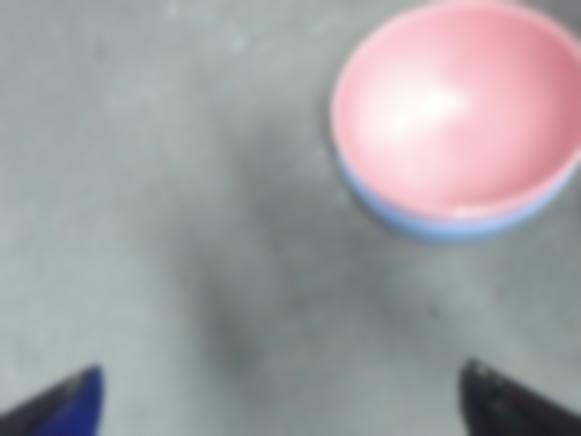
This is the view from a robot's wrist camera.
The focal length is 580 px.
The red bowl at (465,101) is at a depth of 43 centimetres.
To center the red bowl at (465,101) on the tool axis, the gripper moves 13 centimetres to the right and 3 centimetres up.
